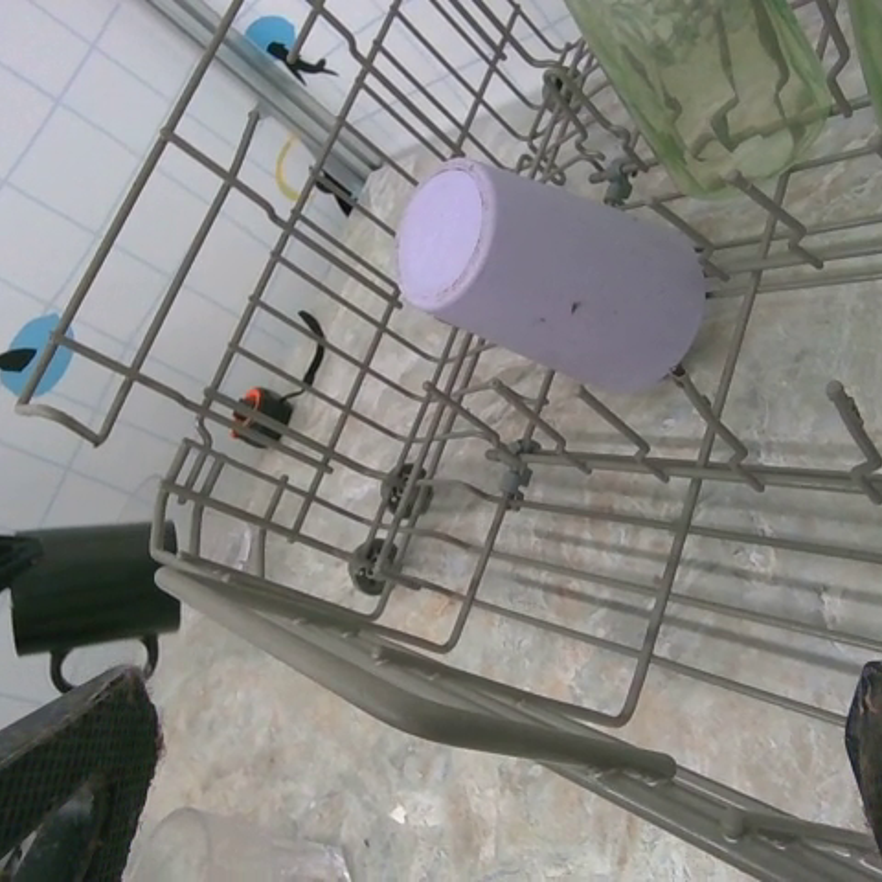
**Question:** After an up-down flip of the picture, where would the black mug sit relative to the opaque lavender tumbler seen at (590, 289): left or right?
A) right
B) left
**Answer:** B)

**Question:** If the gripper visits the black mug and then comes home, is the outward part of the trip rightward as seen from the wrist camera?
A) yes
B) no
**Answer:** B)

**Question:** Sliding the camera sideways to centre the opaque lavender tumbler seen at (590, 289), which way should it move, right or left?
A) left
B) right
**Answer:** B)

**Question:** A laser rangefinder at the camera fires one pulse that strikes both the black mug and the opaque lavender tumbler seen at (590, 289). Does the reflection off the black mug come back earlier?
A) no
B) yes
**Answer:** A)

**Question:** If a depth cutoff kept only the closer of the black mug and the light green tumbler seen at (721, 78), would the black mug be kept?
A) yes
B) no
**Answer:** B)

**Question:** Sweeping sideways from the photo's centre, which direction gets you to the edge without ever passing the light green tumbler seen at (721, 78), left or right?
A) right
B) left
**Answer:** B)

